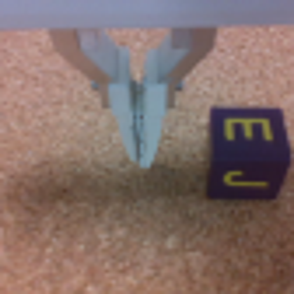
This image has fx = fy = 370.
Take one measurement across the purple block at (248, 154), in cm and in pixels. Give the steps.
Real size ≈ 4.4 cm
Endpoints: (248, 110), (248, 197)
Size in pixels = 197 - 110 = 87 px
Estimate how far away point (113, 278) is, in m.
0.172
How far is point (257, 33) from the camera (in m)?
0.286
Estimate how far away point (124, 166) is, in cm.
21.2
